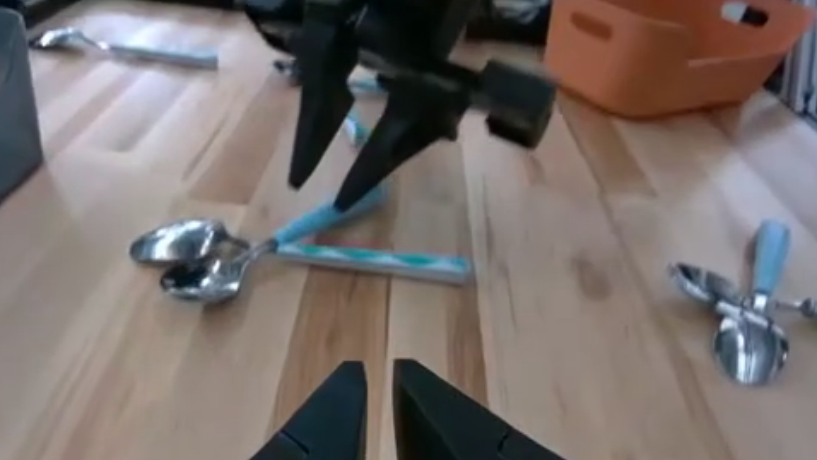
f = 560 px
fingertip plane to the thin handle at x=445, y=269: 0.173 meters.
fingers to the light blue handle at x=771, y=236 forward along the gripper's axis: 0.222 meters.
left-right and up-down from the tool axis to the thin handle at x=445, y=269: 0.046 meters to the right, 0.031 meters down.
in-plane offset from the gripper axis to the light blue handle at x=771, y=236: 0.250 meters to the right, 0.026 meters down.
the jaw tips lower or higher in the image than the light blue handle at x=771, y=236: Lower.
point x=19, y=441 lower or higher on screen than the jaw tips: Lower.
